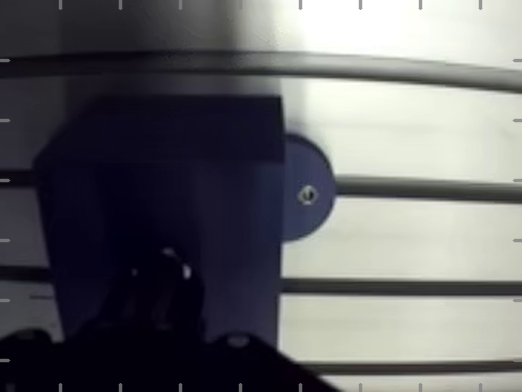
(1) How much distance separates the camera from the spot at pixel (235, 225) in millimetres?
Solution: 174 mm
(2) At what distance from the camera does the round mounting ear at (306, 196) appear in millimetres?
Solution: 234 mm
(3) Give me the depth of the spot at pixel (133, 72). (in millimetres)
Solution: 224 mm
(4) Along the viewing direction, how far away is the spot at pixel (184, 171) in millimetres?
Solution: 167 mm
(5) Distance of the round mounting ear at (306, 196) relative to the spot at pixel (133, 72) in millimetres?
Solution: 84 mm
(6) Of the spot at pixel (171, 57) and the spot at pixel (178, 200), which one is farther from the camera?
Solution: The spot at pixel (171, 57)
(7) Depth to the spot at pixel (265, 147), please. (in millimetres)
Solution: 176 mm
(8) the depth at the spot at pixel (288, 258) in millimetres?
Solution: 256 mm
